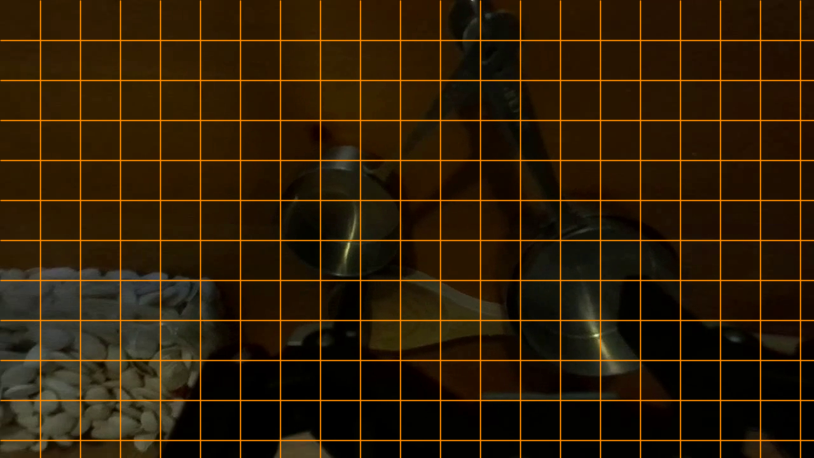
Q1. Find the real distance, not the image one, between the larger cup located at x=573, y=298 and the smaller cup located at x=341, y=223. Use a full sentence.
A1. The larger cup located at x=573, y=298 and the smaller cup located at x=341, y=223 are 0.121m apart.

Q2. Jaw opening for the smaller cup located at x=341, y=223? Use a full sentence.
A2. The physical width of the smaller cup located at x=341, y=223 comes out to 0.059m.

